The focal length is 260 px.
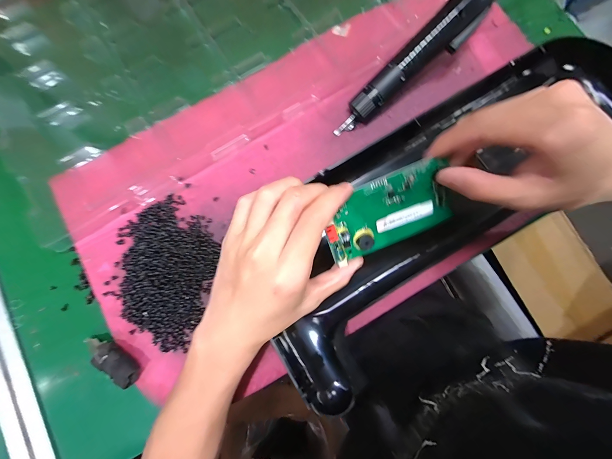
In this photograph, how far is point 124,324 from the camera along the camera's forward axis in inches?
11.04

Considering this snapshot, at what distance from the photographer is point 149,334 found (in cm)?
28.0

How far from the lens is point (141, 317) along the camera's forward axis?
28.0 centimetres

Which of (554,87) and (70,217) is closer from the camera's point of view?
(554,87)

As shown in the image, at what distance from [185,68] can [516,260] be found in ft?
3.36

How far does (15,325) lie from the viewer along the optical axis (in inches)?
11.34

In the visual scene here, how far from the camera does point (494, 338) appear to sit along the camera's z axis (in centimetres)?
45.4

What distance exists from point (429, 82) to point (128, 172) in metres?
0.39

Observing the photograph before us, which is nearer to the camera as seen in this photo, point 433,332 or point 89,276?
point 89,276

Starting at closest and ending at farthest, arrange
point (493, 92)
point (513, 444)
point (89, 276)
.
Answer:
point (513, 444), point (89, 276), point (493, 92)

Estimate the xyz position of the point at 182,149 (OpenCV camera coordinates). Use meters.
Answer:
(-0.151, -0.098, 0.318)

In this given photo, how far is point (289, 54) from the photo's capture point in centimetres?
34.7

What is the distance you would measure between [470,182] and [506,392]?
0.681 ft

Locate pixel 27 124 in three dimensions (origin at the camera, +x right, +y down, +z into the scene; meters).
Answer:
(-0.336, -0.126, 0.314)

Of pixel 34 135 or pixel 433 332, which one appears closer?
pixel 34 135

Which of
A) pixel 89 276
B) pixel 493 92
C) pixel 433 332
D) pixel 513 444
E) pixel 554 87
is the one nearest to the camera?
pixel 554 87

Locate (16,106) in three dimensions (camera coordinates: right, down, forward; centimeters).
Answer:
(-35.5, -15.1, 31.9)

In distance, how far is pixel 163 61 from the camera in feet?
1.12

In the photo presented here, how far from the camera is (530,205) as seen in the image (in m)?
0.17

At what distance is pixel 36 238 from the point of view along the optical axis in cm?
29.1

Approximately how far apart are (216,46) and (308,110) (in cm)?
15.1

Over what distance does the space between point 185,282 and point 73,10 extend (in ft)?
1.35

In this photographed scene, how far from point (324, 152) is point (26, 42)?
0.42 m
